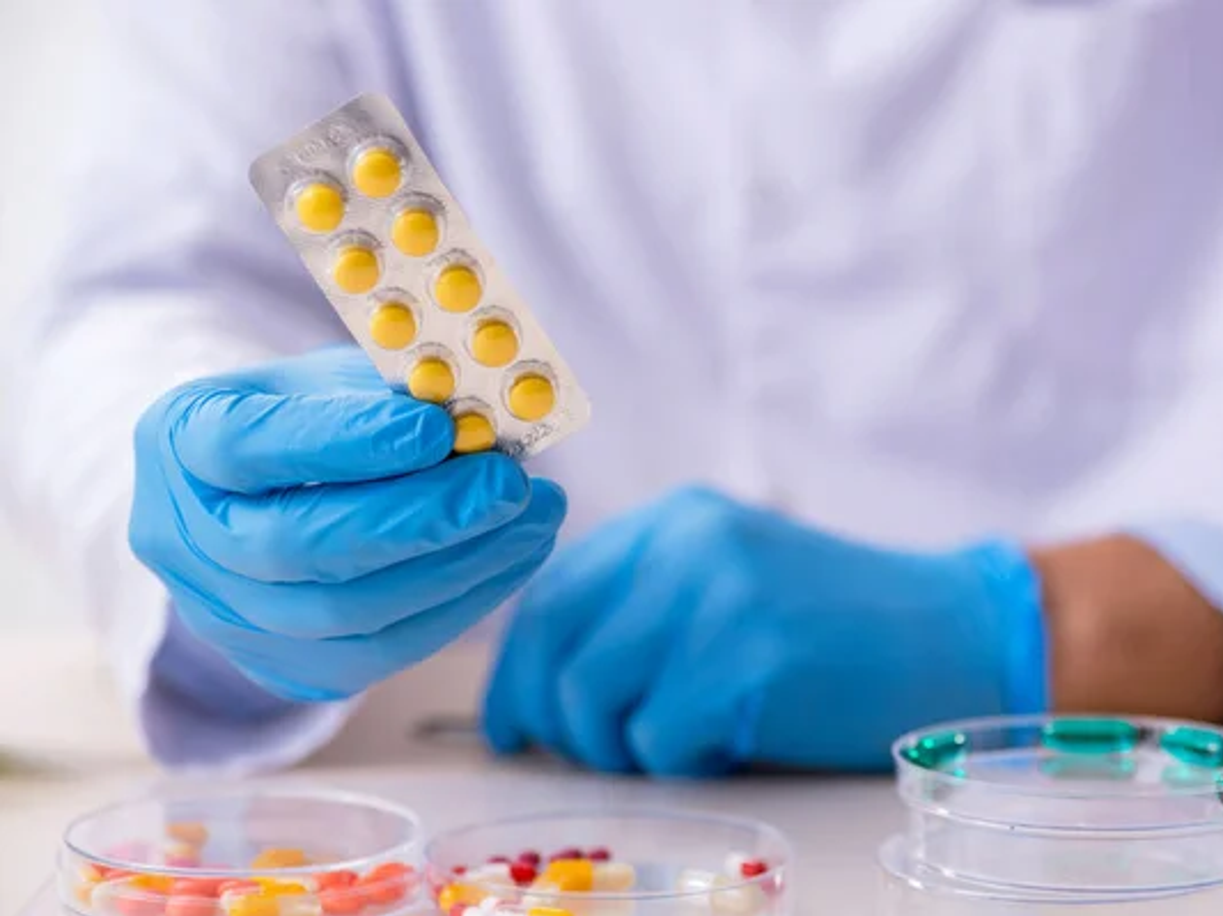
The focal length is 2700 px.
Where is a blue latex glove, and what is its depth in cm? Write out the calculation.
Position in the image: (756, 646)
Endpoints: (499, 660), (1040, 632)
Apparent size = √((1040 - 499)² + (660 - 632)²) = 542 px
Real size ≈ 14.8 cm
Depth = focal length · real size / apparent size = 2700 · 14.8 / 542 = 73.7 cm
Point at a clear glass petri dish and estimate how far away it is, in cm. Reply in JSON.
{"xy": [1086, 804], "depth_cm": 64.5}
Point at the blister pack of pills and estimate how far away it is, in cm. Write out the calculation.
Position in the image: (416, 278)
Endpoints: (301, 132), (549, 444)
Apparent size = √((549 - 301)² + (444 - 132)²) = 399 px
Real size ≈ 8.9 cm
Depth = focal length · real size / apparent size = 2700 · 8.9 / 399 = 60.2 cm
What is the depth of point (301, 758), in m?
0.76
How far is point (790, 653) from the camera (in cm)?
72.7
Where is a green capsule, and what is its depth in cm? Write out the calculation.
Position in the image: (1091, 735)
Endpoints: (1042, 735), (1141, 735)
Apparent size = 1141 - 1042 = 99 px
Real size ≈ 2.5 cm
Depth = focal length · real size / apparent size = 2700 · 2.5 / 99 = 68.2 cm
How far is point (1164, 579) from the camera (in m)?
0.77
